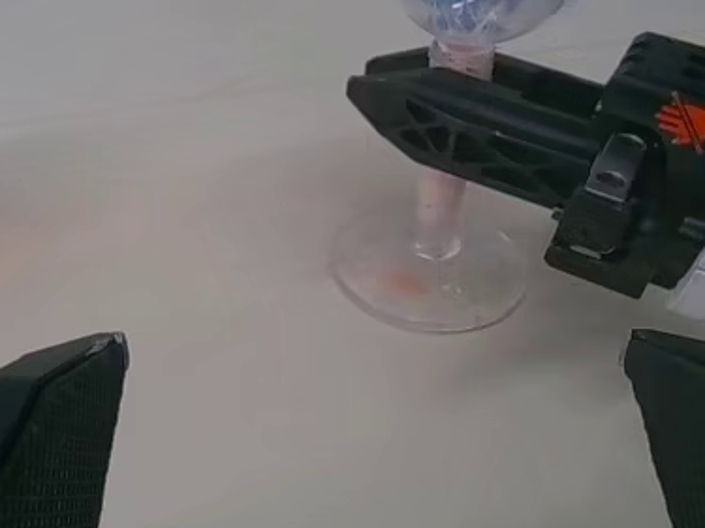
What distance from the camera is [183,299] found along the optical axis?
23.2cm

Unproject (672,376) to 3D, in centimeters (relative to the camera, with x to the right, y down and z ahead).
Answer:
(3.9, 1.4, 9.2)

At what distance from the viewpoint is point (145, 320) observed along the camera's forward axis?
0.732 ft

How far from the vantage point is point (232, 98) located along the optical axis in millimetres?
328

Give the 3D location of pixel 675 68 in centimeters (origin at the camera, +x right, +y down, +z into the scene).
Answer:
(8.0, -4.8, 18.9)

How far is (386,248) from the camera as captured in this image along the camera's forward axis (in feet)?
0.862

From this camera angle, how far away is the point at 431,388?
21.7 centimetres

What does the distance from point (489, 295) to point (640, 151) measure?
0.277 feet

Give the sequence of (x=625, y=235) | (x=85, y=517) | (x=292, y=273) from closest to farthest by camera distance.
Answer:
(x=85, y=517) < (x=625, y=235) < (x=292, y=273)

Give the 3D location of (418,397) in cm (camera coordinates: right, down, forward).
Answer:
(1.9, 3.8, 21.4)

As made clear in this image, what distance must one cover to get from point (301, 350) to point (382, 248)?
0.057 meters

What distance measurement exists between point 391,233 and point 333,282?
3.5cm

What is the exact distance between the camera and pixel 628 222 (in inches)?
7.04

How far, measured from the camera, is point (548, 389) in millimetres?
220

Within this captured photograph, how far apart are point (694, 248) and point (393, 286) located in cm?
9.6

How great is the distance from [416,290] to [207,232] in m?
0.075

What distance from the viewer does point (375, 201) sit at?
0.283m

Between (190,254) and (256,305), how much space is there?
0.105 feet

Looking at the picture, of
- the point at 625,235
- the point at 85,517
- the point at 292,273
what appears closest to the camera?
the point at 85,517

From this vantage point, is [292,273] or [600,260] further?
[292,273]

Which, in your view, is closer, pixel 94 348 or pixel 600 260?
pixel 94 348

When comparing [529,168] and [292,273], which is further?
[292,273]

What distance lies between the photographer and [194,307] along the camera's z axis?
230 mm
